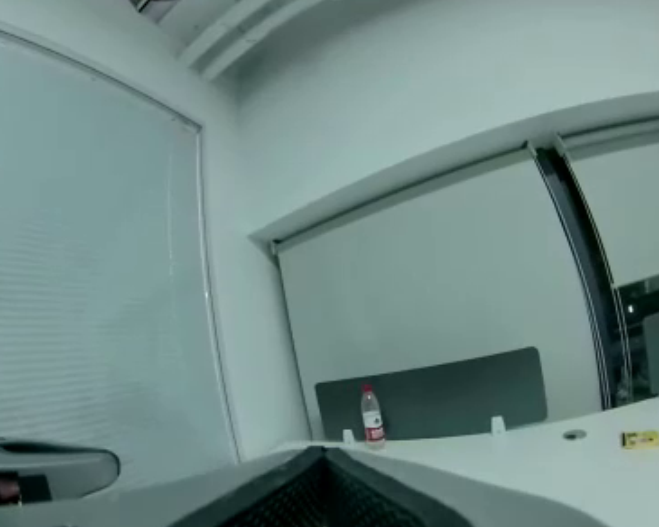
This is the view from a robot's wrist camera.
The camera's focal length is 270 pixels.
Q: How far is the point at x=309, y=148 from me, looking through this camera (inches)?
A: 52.6in
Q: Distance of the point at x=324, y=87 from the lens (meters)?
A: 1.394m
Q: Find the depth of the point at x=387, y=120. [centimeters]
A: 115.9cm
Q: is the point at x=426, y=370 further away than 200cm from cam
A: No
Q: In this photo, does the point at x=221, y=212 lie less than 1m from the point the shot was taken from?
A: No
